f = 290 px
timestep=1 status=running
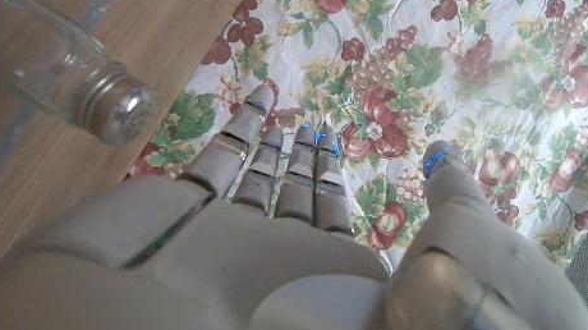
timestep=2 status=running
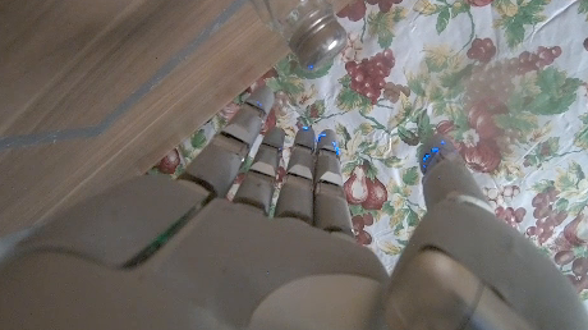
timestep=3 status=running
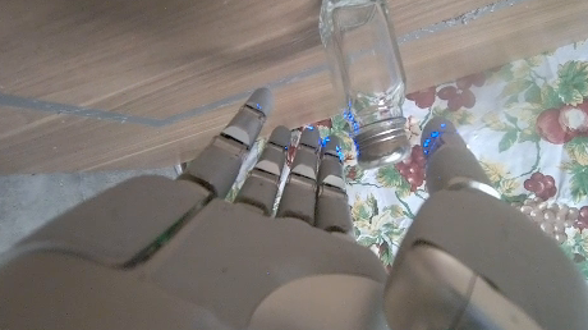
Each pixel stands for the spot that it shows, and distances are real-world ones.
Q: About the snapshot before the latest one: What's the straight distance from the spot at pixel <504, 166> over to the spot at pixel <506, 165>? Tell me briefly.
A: Roughly 0.005 m.
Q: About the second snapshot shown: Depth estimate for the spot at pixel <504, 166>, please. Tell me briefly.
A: 0.470 m.
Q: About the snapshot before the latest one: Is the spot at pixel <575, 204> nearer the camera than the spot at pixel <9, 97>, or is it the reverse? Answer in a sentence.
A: The spot at pixel <9, 97> is closer to the camera.
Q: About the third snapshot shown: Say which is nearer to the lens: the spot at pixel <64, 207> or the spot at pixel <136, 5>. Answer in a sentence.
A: The closer one is the spot at pixel <136, 5>.
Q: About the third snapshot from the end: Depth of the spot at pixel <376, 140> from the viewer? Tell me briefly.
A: Estimated at 0.518 m.
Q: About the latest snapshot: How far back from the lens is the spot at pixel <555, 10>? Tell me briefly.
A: Estimated at 0.250 m.
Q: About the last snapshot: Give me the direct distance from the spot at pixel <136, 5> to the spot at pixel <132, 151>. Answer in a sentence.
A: They're about 0.332 m apart.
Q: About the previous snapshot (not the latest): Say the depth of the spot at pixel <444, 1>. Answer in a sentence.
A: Its depth is about 0.443 m.
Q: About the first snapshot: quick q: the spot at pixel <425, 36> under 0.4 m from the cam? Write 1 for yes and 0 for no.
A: 0
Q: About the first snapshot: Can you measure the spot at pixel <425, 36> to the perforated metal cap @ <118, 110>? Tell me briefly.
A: ~0.517 m
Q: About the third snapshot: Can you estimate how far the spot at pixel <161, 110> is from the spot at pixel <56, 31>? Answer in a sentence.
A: My estimate is 0.143 m.
